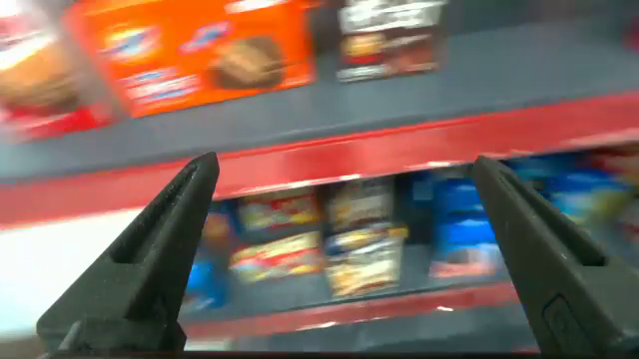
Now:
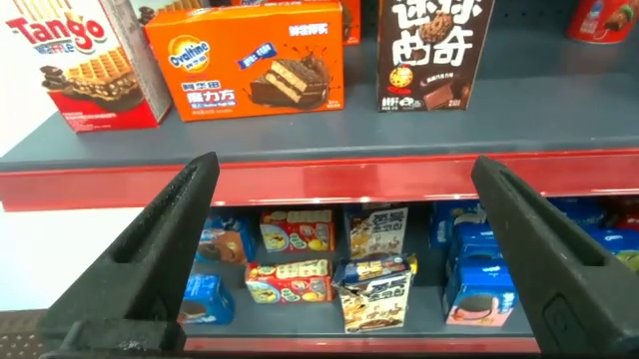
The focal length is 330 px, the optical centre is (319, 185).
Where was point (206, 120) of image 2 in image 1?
[160, 113]
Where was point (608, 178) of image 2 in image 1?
[583, 129]
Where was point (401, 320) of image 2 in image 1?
[393, 280]
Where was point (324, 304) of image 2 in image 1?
[316, 275]
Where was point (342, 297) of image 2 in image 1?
[331, 268]
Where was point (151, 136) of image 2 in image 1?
[104, 137]
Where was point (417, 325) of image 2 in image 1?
[408, 283]
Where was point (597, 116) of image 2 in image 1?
[571, 64]
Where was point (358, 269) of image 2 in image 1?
[344, 239]
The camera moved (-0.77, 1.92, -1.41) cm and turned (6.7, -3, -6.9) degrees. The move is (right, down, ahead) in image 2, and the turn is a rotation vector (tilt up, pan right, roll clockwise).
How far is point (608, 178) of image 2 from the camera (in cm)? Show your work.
Same point in image 1: (583, 129)
Lens distortion: small
Without the rotation = (583, 129) rotated by (-6.7, 3, 6.9) degrees = (613, 201)
Parallax in y = 201 − 178 = 23 px
Pixels from centre = 201 − 185 = 16 px
Depth = (focal length × move down − pixels from centre × move ahead) / parallax = (330 × 1.92 − 16 × (-1.41)) / 23 = (633.6 − (-22.56)) / 23 = 656.16 / 23 = 28.5 cm
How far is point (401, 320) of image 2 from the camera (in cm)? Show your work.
Same point in image 1: (393, 280)
Lens distortion: small
Without the rotation = (393, 280) rotated by (-6.7, 3, 6.9) degrees = (400, 335)
Parallax in y = 335 − 320 = 15 px
Pixels from centre = 335 − 185 = 150 px
Depth = (focal length × move down − pixels from centre × move ahead) / parallax = (330 × 1.92 − 150 × (-1.41)) / 15 = (633.6 − (-211.5)) / 15 = 845.1 / 15 = 56.3 cm
